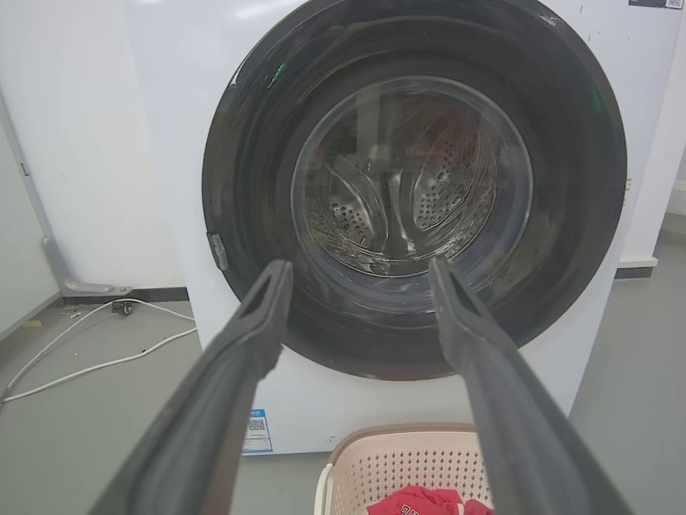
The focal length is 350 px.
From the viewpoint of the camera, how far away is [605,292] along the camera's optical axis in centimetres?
48.3

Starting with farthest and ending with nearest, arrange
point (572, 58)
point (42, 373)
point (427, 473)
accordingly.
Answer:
point (42, 373) > point (427, 473) > point (572, 58)

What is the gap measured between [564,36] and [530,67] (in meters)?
0.04

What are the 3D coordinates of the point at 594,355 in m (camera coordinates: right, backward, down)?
(0.630, -0.834, 0.248)

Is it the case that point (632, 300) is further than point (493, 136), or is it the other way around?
point (632, 300)

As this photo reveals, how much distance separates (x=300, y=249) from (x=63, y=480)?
0.65 meters

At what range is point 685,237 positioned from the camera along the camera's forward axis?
133.2 cm

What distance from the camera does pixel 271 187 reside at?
42.6 centimetres

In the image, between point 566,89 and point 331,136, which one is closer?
point 566,89

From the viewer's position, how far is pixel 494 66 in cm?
34.5

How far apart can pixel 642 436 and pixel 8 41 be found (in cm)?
168.7

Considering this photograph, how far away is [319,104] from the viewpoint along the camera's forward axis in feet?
1.27

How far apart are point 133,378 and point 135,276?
0.39 meters

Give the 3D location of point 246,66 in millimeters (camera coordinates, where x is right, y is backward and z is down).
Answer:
(-98, -354, -194)

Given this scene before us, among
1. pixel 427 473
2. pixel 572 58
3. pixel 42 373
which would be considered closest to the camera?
pixel 572 58

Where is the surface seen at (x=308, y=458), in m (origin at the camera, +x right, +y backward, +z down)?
(-0.064, -0.655, 0.370)

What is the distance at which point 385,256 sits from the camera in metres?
0.53

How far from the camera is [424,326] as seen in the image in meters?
0.49

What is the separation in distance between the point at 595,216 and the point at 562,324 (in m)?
0.19

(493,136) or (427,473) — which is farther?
(427,473)

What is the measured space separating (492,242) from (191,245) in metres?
0.41

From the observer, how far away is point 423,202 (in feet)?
1.62

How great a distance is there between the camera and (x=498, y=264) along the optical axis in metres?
0.47
